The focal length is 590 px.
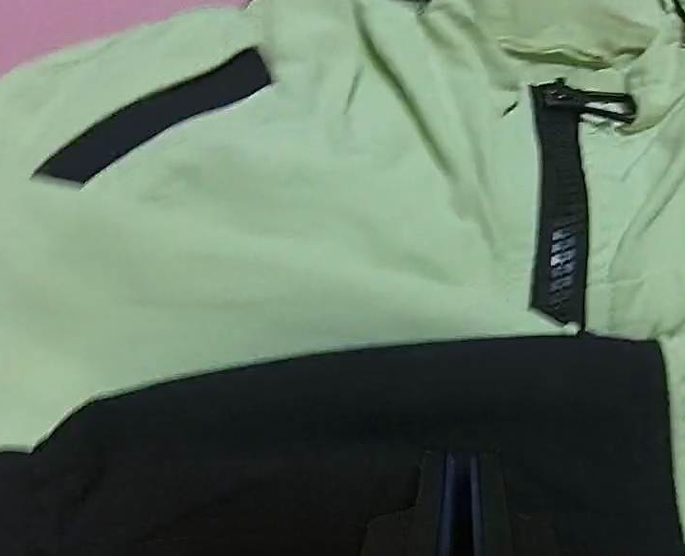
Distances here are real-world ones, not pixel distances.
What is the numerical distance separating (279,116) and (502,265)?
88mm

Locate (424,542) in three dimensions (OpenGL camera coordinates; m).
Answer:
(0.012, -0.041, -0.085)

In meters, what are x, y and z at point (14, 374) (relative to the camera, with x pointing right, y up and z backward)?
(-0.114, -0.029, -0.177)

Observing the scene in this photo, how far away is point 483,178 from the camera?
7.07 inches

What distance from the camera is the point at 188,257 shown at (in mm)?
174

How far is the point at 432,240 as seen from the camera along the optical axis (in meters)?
0.173

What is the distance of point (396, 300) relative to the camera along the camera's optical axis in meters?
0.161

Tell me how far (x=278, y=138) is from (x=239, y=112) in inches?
0.77

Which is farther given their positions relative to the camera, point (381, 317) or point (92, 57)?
point (92, 57)

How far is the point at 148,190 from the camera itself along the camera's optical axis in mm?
188

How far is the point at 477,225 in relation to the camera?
17.4 centimetres

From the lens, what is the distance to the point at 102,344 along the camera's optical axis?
17.5cm

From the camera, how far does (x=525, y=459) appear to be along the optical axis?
12.9 cm

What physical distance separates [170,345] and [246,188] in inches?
2.08

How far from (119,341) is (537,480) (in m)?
0.128

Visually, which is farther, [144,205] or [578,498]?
[144,205]

